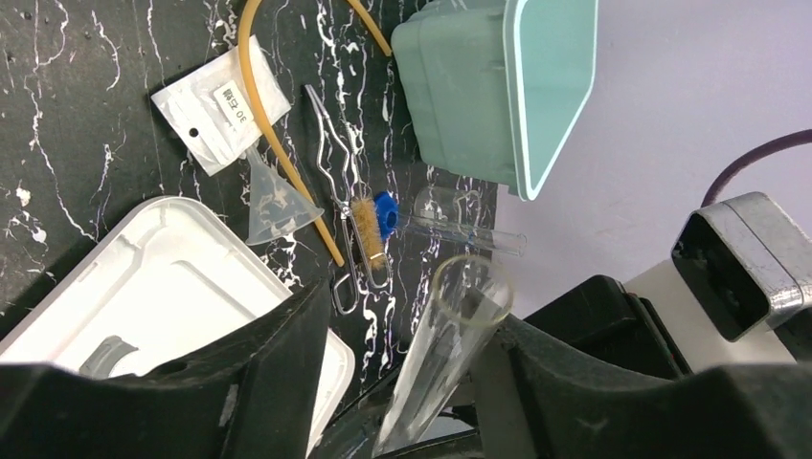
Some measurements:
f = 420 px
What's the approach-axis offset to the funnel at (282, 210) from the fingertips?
14.6 centimeters from the fingertips.
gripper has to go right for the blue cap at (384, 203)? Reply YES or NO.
NO.
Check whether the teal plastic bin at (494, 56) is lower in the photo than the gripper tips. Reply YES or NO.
NO.
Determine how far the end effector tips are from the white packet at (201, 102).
19.8 centimeters.
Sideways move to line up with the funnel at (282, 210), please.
9.1 centimeters left, roughly.
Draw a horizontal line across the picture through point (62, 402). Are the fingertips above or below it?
The fingertips appear above point (62, 402) in the picture.
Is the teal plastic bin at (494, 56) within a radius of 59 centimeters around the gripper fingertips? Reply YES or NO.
YES.
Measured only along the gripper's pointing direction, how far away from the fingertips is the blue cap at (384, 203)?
Close to 24.1 centimeters.
